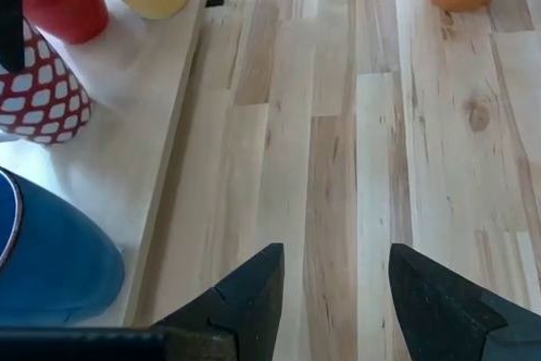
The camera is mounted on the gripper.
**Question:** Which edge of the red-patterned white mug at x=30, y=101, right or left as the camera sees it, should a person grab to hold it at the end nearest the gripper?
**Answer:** Right.

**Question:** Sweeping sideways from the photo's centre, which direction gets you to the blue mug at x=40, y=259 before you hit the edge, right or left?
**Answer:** Left.

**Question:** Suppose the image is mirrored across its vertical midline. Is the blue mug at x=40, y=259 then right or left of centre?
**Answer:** Right.

